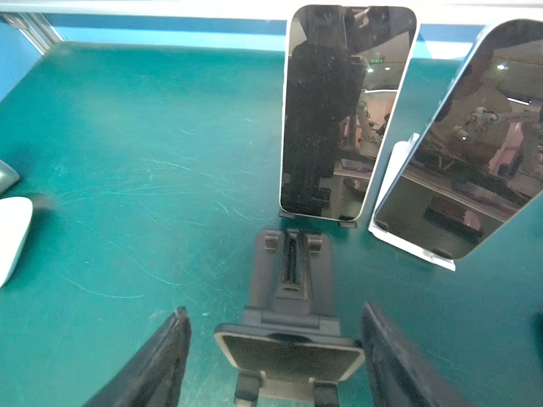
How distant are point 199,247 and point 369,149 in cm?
16.9

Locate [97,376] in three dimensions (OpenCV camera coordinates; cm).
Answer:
(-13.6, 12.7, 18.7)

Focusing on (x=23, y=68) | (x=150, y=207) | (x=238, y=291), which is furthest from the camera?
(x=23, y=68)

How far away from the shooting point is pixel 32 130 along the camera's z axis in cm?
29.5

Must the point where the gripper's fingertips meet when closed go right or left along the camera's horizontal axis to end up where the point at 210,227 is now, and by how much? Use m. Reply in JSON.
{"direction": "left", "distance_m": 0.058}

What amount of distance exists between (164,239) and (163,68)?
0.839 ft

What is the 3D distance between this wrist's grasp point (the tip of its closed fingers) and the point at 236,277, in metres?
0.12

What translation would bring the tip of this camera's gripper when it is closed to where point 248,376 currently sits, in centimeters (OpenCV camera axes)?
(-1.2, 5.2, 4.5)

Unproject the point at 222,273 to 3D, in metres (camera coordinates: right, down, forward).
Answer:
(-0.045, 0.059, 0.212)

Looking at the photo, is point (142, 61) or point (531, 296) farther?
point (142, 61)

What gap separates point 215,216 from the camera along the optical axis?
9.22 inches

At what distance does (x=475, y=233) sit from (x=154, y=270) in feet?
0.86

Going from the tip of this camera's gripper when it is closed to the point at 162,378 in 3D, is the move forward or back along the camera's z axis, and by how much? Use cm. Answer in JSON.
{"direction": "back", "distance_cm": 1.9}

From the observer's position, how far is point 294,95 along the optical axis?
0.477ft

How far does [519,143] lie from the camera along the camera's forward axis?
126 mm

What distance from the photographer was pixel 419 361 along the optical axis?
0.07 metres

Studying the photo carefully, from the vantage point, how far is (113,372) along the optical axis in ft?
0.61

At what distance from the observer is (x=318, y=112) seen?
149 millimetres

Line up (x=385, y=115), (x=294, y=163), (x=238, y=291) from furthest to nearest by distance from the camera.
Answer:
(x=238, y=291)
(x=294, y=163)
(x=385, y=115)

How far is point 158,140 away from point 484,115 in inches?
11.84

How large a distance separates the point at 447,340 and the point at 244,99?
30.8cm

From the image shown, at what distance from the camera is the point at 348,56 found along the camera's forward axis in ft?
0.42

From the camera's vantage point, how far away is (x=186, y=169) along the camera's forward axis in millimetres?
258

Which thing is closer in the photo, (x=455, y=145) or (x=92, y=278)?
(x=455, y=145)

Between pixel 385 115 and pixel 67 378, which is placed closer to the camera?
pixel 385 115

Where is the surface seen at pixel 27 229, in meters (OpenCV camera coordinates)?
(-0.241, 0.024, 0.225)

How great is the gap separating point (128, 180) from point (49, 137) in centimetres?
14.2
